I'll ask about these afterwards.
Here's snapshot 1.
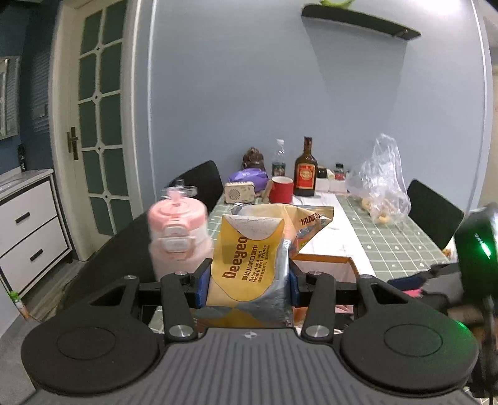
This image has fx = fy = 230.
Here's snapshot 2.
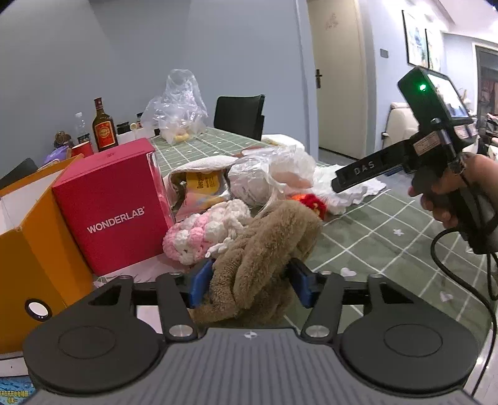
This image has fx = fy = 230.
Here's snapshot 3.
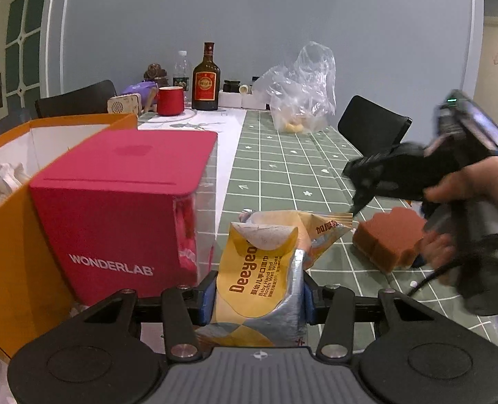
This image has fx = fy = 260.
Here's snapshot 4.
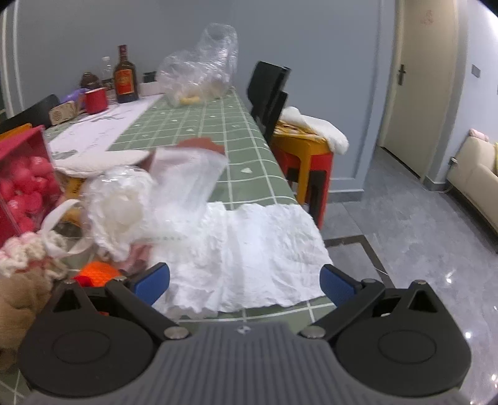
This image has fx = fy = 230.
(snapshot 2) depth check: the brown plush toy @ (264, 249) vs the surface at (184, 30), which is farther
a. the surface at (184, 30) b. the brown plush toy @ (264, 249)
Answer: a
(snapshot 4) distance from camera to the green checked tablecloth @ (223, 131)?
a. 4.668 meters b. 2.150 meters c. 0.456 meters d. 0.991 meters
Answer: c
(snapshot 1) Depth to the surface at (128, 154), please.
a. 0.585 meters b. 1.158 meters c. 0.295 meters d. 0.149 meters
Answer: b
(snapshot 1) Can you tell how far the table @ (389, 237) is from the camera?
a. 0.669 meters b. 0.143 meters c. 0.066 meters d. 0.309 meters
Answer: a
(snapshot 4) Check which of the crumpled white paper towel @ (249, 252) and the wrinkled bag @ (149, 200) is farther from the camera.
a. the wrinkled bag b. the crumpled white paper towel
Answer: b
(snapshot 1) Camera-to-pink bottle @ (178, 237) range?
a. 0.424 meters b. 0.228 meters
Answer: b
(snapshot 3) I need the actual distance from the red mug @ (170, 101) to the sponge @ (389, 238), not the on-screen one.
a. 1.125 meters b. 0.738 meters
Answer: b
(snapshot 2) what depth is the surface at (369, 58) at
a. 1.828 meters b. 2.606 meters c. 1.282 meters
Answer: a
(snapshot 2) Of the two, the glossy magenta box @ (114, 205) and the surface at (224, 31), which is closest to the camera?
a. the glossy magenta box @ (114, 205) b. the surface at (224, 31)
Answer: a
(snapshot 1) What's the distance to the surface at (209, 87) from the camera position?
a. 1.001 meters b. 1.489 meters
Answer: a
